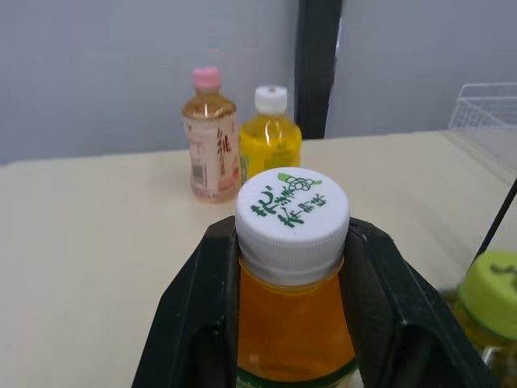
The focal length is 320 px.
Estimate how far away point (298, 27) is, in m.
0.588
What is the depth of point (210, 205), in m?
0.392
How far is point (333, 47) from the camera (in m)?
0.597
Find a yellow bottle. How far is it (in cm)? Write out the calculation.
Location: (270, 137)
Opposite edges: (239, 135), (300, 131)
Size in the image = √((300 − 239)² + (135 − 131)²) = 61 px
Actual size ≈ 5.7 cm
Distance from the camera = focal length × actual size / size in the image = 320 × 5.7 / 61 = 29.9 cm
